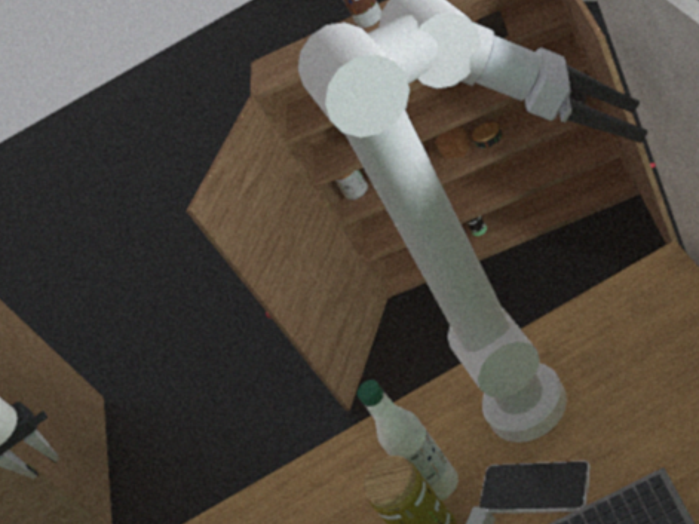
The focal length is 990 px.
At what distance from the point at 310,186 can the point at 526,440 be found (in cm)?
158.8

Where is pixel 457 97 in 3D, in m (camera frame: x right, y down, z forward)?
(0.311, -0.476, 2.839)

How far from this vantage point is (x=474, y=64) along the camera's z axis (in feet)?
3.827

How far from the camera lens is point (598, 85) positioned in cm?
124.3

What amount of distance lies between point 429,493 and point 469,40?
57.8 cm

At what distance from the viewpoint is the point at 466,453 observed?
143.4cm

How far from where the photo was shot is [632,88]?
4.367 feet

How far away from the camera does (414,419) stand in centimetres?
132.9

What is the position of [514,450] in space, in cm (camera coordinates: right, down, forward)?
(23.3, 26.8, 139.7)

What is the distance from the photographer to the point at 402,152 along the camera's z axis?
3.615ft

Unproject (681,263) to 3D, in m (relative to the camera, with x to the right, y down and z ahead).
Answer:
(0.511, 0.003, 1.483)

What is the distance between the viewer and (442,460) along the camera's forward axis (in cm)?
137.6

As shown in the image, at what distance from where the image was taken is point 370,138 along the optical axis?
1.083 metres

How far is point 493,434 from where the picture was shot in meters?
1.435
